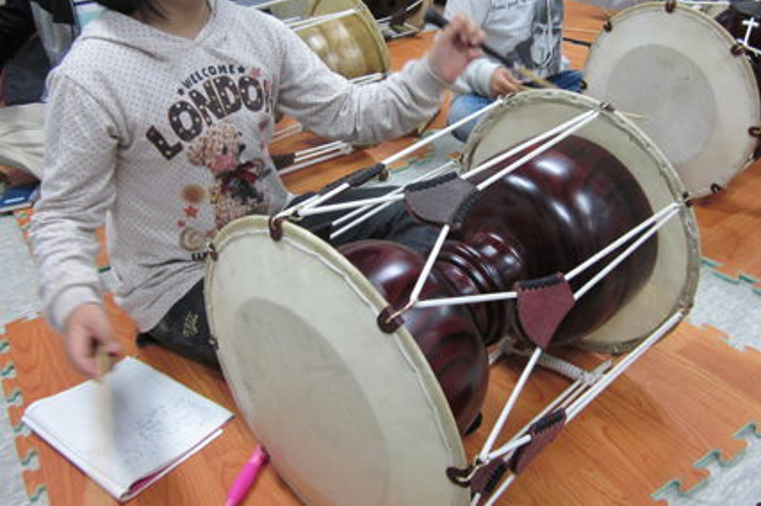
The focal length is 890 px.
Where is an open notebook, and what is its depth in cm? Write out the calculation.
Position in the image: (127, 426)
Opposite edges: (31, 428), (230, 417)
Size in the image = sqrt((230 - 31)^2 + (428 - 417)^2) = 199 px
Real size: about 30.7 cm
Depth = focal length * real size / size in the image = 890 * 30.7 / 199 = 137.3 cm
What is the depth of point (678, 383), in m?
1.41
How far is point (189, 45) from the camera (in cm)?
130.9
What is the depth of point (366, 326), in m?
1.01
